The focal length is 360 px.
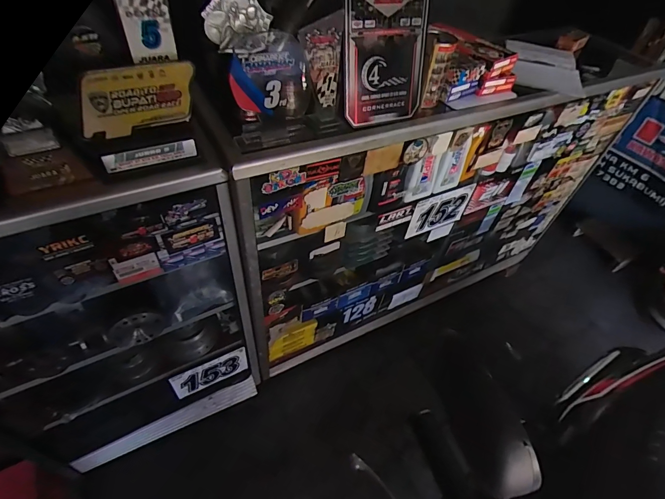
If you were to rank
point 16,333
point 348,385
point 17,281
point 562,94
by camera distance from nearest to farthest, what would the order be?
point 17,281 → point 16,333 → point 562,94 → point 348,385

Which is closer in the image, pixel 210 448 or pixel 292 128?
pixel 292 128

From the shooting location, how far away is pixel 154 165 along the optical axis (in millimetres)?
650

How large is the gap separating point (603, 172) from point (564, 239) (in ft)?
1.321

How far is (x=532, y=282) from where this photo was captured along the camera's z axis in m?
1.863

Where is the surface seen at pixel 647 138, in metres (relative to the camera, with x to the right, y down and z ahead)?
(1.533, -0.543, 1.747)

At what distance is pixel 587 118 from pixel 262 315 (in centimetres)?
118.4

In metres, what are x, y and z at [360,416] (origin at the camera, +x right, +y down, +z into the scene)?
(0.104, 0.621, 1.335)

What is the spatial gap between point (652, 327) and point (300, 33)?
1.976 m

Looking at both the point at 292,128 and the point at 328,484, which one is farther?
the point at 328,484

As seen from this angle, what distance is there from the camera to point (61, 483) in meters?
1.028

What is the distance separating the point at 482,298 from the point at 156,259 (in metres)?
1.479

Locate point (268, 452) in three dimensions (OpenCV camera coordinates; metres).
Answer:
(-0.228, 0.730, 1.287)

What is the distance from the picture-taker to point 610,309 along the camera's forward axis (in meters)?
1.741

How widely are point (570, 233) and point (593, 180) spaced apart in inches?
12.33

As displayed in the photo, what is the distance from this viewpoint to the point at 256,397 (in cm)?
135.9

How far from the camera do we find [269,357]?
1260mm

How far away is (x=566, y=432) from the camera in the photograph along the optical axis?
89.3 centimetres

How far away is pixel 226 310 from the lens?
1.036 meters

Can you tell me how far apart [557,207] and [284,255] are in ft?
4.276

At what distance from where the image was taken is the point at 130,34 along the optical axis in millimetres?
536

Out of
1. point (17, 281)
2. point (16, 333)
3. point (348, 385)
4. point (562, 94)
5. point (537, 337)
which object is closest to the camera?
point (17, 281)

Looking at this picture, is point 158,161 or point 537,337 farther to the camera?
point 537,337
